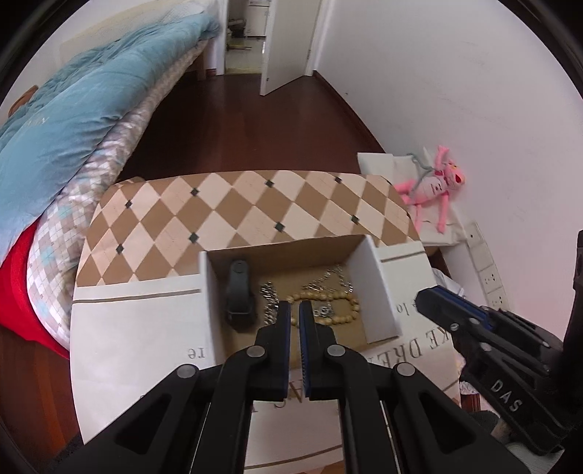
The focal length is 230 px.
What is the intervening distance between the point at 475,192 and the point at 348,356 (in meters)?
0.864

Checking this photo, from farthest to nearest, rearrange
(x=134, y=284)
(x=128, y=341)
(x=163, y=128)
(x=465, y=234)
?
(x=163, y=128)
(x=465, y=234)
(x=134, y=284)
(x=128, y=341)

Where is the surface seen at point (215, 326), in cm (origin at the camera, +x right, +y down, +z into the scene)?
(-7.1, 8.2, 18.8)

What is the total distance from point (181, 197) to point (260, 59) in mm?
2685

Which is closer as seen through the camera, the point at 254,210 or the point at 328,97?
the point at 254,210

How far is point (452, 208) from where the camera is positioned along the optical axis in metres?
0.705

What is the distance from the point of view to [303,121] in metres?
1.317

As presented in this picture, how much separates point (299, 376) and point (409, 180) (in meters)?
0.836

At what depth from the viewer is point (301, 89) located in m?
1.613

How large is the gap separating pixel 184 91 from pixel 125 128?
143.6 cm

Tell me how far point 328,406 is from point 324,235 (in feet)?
0.754

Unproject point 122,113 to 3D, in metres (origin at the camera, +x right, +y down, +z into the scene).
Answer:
(-0.407, -0.305, 0.365)

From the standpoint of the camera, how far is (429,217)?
0.748 m

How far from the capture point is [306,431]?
0.599 ft

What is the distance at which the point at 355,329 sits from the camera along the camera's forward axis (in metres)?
0.255

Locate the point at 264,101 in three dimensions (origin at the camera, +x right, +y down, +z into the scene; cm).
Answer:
(-19.7, -97.5, 140.1)

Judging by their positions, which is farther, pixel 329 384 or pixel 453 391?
pixel 453 391

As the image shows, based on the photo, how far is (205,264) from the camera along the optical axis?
7.81 inches

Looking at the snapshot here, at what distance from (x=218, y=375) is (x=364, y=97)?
1.556 meters

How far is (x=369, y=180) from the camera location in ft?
1.326

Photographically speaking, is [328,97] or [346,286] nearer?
[346,286]

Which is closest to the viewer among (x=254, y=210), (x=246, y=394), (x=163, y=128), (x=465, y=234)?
(x=246, y=394)

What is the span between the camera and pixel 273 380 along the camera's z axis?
2.66 inches
